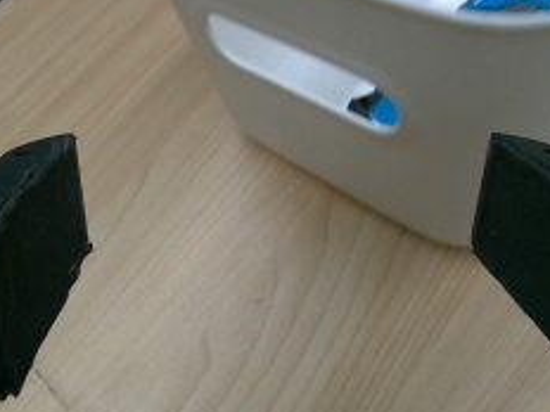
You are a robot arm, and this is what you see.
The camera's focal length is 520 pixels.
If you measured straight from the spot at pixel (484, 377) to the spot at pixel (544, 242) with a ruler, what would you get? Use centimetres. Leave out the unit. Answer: 14.9
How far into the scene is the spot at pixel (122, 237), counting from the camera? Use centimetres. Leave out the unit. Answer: 28.3
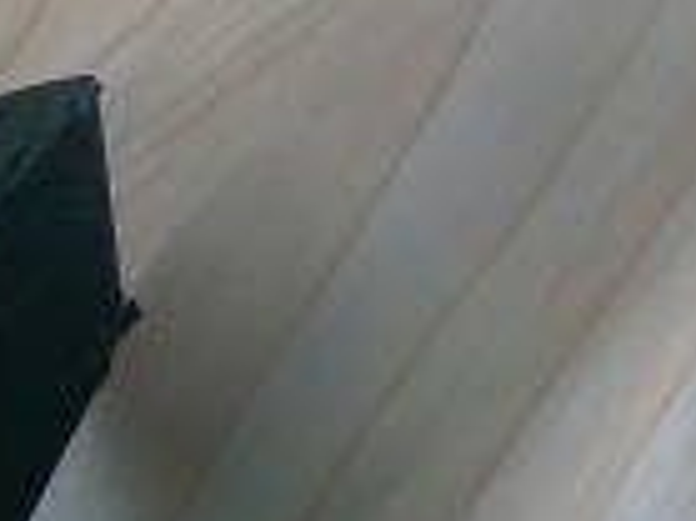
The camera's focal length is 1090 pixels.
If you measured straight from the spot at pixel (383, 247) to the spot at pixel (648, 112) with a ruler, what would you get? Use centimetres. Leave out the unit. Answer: 3.0
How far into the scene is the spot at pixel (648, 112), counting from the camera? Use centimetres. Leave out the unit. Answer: 10.8
